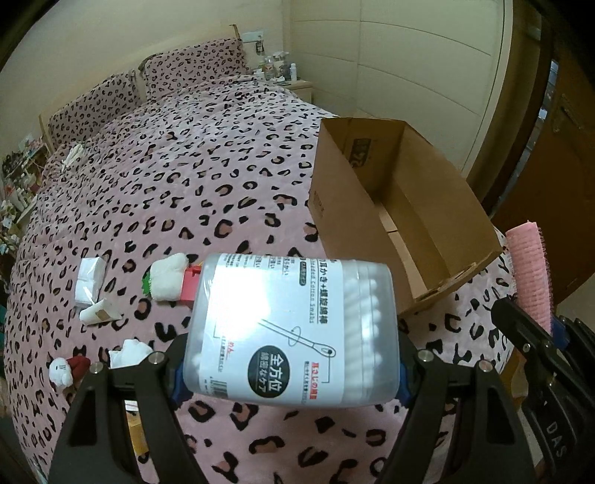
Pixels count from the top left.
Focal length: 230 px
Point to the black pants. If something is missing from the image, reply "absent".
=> absent
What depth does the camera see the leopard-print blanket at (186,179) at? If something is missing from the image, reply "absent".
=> Relative to the camera, the leopard-print blanket at (186,179) sits at a depth of 48.3 cm.
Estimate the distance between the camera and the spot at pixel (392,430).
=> The camera sees the spot at pixel (392,430) at a depth of 19.7 cm.
